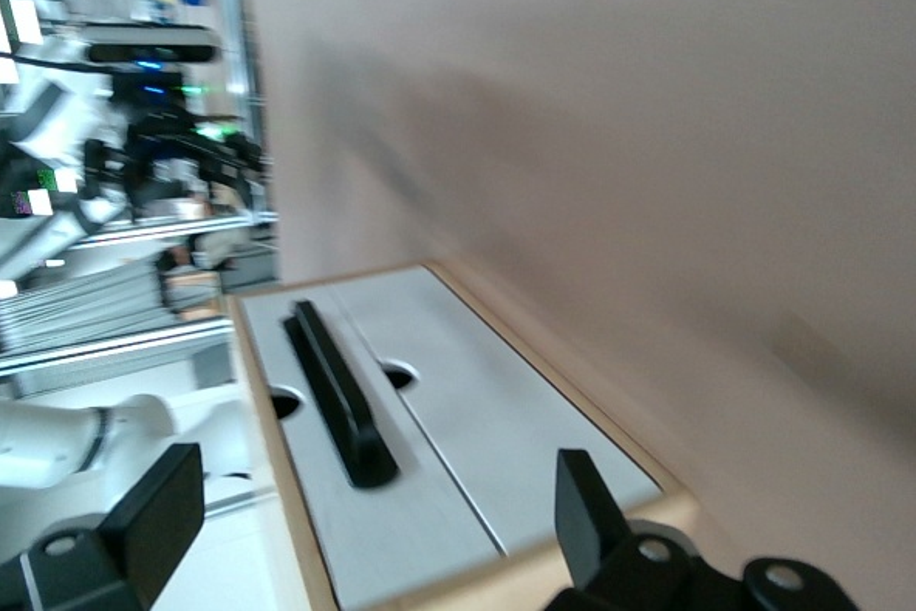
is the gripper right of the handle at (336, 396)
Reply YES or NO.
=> YES
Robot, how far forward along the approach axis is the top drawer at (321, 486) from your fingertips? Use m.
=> 0.148 metres
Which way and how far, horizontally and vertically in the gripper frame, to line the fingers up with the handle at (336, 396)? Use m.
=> left: 0.043 metres, down: 0.061 metres
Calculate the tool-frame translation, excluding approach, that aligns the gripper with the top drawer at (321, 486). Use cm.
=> left: 4.4 centimetres, down: 9.0 centimetres
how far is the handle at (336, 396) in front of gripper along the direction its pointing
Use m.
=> 0.206 metres
